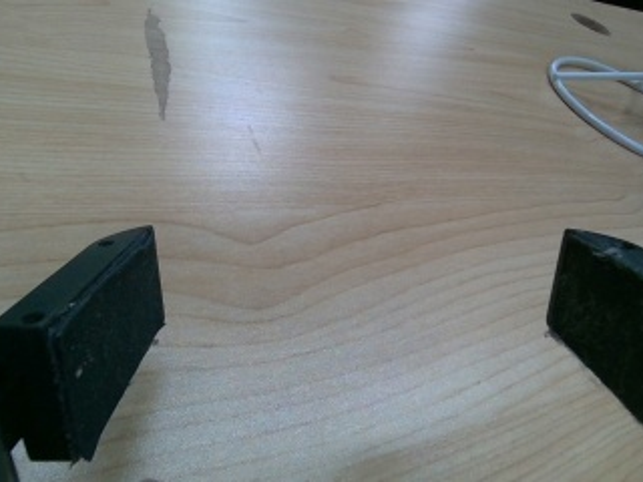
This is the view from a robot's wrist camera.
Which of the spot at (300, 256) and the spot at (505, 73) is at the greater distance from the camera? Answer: the spot at (505, 73)
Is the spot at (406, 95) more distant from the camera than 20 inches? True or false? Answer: false
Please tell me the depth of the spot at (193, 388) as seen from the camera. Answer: about 4.3 inches
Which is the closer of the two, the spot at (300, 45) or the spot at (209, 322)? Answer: the spot at (209, 322)
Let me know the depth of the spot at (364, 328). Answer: about 5.3 inches
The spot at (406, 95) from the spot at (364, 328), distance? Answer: about 6.1 inches
